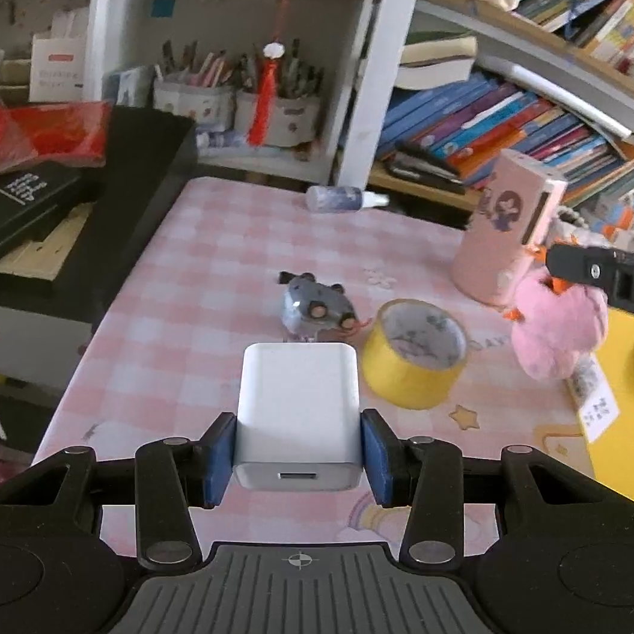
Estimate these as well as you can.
Which way across the photo must the plush @ (556, 327) be dragged so that it reaches the white plug charger @ (298, 408)? Answer right or left.
left

With the camera as the reference point, is the plush @ (556, 327) closer or farther than the white plug charger @ (298, 408)?
farther

Is the white plug charger @ (298, 408) over 7cm across? (yes/no)
No.

